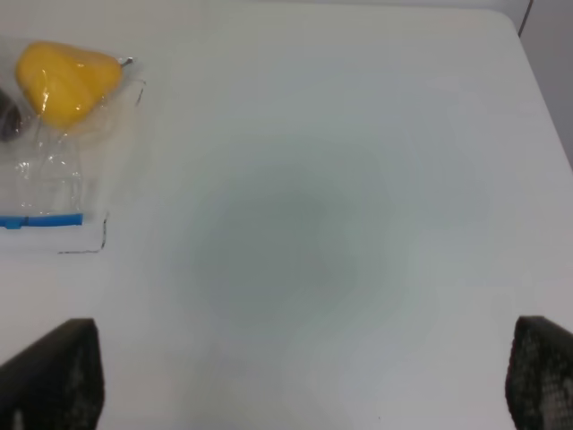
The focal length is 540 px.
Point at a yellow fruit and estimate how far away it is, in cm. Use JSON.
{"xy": [64, 80], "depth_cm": 48.8}
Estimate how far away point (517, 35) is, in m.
0.62
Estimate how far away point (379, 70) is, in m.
0.58
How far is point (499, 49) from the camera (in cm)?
60.1
